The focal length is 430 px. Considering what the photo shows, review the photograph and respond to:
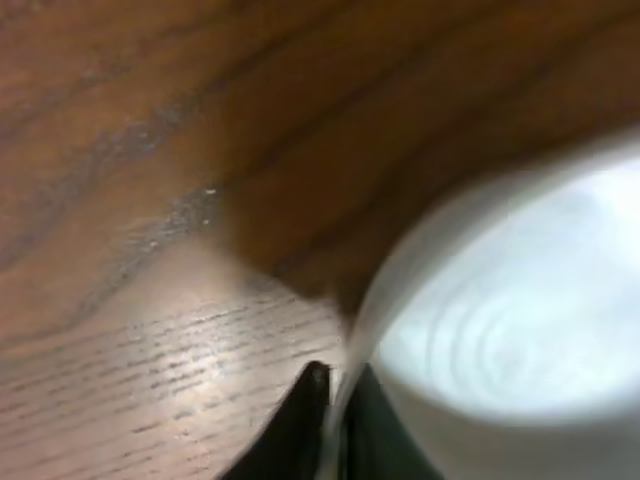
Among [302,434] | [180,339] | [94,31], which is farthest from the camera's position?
[180,339]

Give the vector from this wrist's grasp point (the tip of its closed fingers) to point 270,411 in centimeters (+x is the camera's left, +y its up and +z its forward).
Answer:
(1.7, -1.4, 2.9)

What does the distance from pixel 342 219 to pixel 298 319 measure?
3.0 centimetres

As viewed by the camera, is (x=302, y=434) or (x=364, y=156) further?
(x=364, y=156)

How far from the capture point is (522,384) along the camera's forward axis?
0.124 m

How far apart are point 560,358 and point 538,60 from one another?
80mm

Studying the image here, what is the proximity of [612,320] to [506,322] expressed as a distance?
0.030 metres

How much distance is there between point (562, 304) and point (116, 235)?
0.116 metres

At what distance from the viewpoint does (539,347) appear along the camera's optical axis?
0.390 ft

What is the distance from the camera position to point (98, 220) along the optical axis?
106 millimetres

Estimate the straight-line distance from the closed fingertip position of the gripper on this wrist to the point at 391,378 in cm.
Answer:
3.1

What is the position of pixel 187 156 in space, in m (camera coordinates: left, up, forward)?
(0.031, 0.020, 0.102)

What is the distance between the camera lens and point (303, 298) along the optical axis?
11.3 centimetres

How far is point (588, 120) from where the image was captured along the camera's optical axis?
3.97 inches

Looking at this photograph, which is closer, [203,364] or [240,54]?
[240,54]

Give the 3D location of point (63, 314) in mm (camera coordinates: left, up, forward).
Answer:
(66, -19, 113)

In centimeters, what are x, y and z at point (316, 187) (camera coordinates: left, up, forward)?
(0.1, 1.3, 10.5)

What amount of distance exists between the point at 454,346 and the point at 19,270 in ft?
0.375

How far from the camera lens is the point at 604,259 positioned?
10.8 cm

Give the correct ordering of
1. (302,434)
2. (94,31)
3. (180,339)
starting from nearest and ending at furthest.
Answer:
(302,434)
(94,31)
(180,339)

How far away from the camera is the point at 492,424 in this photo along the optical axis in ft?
0.420

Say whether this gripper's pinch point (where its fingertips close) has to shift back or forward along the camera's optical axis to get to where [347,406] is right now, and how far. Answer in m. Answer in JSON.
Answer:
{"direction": "back", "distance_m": 0.020}

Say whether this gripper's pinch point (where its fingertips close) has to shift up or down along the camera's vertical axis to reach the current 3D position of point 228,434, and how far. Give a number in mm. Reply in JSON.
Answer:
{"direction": "down", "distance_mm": 22}

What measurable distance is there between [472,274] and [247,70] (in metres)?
0.073

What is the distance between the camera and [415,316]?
11.4cm

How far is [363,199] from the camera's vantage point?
0.347 feet
